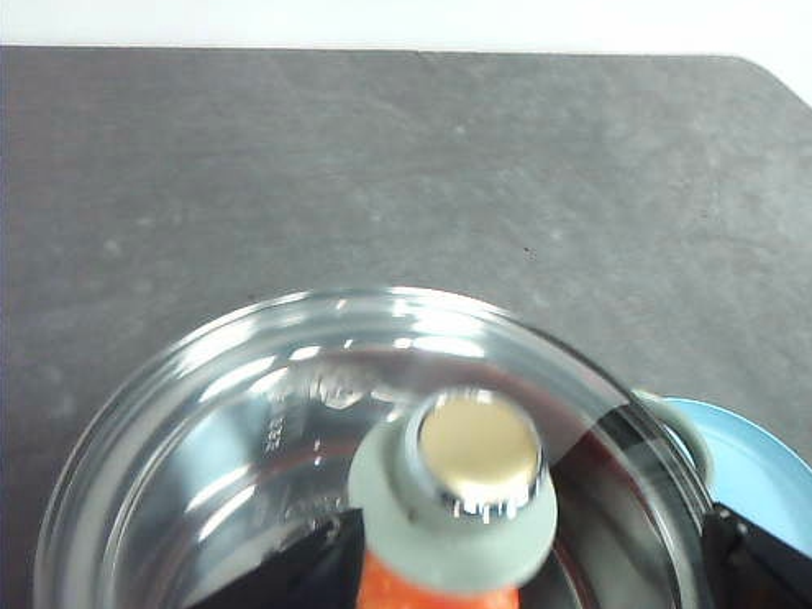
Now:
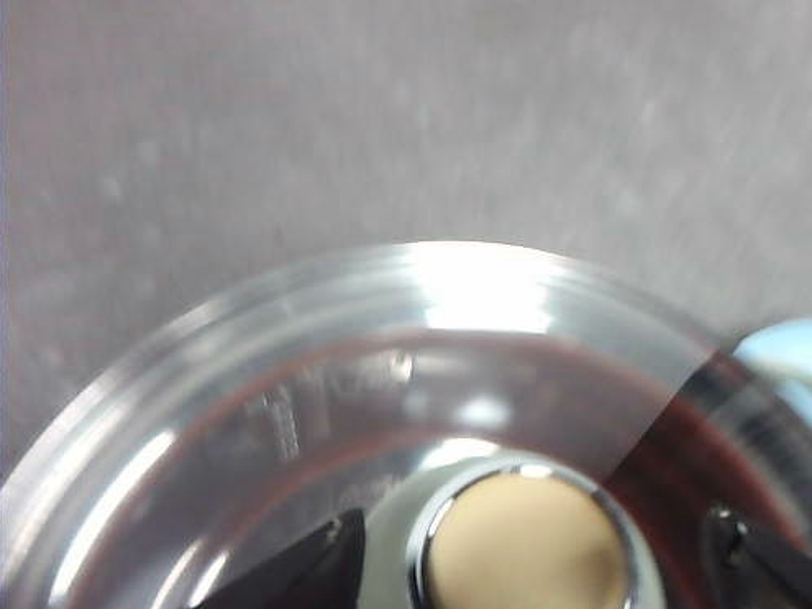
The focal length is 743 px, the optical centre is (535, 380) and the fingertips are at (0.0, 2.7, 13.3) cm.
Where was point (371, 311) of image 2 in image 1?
[353, 332]
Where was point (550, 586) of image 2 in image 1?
[491, 453]
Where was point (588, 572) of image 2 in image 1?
[513, 447]
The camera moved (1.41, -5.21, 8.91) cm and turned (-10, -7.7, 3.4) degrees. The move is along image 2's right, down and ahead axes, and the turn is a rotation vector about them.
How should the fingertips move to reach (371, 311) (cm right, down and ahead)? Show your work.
Match in image 1: (353, 332)
Lens distortion: small
With the camera's turn undone = (353, 332) rotated by (10, 7.7, -3.4) degrees = (447, 210)
Parallax in y = 210 - 311 = -101 px
Pixels from centre = 210 - 380 = -170 px
Depth = (focal length * move down - pixels from centre * move ahead) / parallax = (743 * (-5.21) - (-170) * 8.91) / (-101) = (-3871.03 - (-1514.7)) / (-101) = -2356.33 / (-101) = 23.3 cm
Right of the camera = (x - centre x) * depth / focal length = (371 - 535) * 23.3 / 743 = -5.1 cm
Down from the camera = (y - centre y) * depth / focal length = (311 - 380) * 23.3 / 743 = -2.2 cm
Offset = (right, down, depth) - fingertips = (-5.1, -2.2, 23.3) - (0.0, 2.7, 13.3) = (-5.1, -4.9, 10.0) cm
If I closed now, would that point be between the fingertips? no
